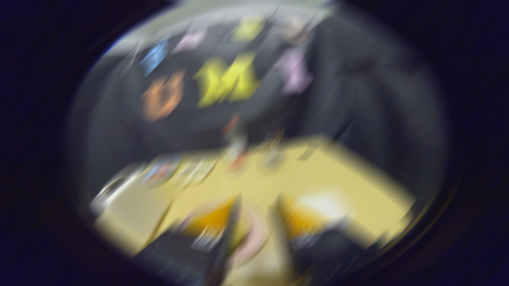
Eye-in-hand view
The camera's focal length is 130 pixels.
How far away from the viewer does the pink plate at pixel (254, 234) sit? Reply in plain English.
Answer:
The pink plate at pixel (254, 234) sits about 20.7 centimetres away.
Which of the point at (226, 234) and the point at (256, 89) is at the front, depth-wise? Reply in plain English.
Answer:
The point at (226, 234), it seems.
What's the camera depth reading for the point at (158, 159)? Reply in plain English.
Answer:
Roughly 78.9 centimetres.
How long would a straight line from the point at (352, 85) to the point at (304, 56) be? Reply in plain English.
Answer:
approx 43.0 centimetres
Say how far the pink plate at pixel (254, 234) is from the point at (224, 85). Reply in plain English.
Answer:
It's about 89.0 centimetres.
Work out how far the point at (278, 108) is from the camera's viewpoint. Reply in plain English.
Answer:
It's about 82.6 centimetres away.
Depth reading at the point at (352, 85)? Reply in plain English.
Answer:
The camera is 63.4 centimetres from the point at (352, 85).
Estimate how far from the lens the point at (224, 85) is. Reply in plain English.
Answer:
The depth is 75.0 centimetres.
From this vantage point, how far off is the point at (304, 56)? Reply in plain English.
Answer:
67.1 centimetres or so.
